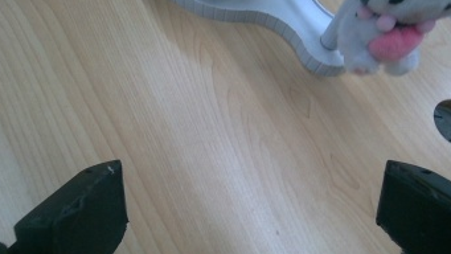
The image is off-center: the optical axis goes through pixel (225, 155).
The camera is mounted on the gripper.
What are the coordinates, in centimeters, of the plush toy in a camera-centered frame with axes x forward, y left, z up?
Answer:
(18.9, -10.7, 8.8)
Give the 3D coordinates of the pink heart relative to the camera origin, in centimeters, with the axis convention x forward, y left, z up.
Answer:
(19.4, -11.6, 7.7)
